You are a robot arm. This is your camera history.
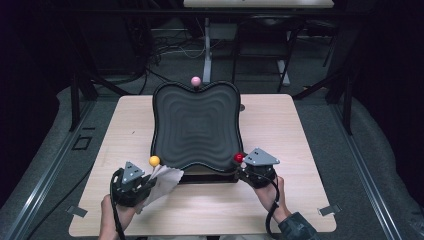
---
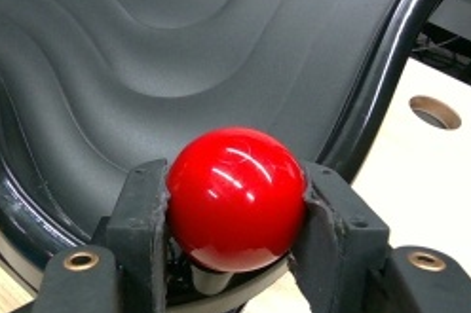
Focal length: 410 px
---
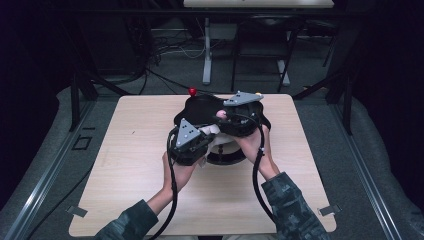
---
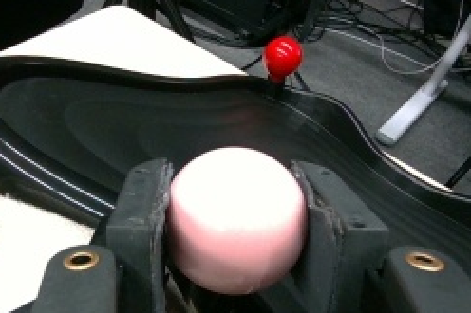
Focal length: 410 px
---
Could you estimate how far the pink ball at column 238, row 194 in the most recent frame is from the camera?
approx. 8.2 centimetres

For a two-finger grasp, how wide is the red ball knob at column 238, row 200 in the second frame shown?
approx. 2.9 centimetres

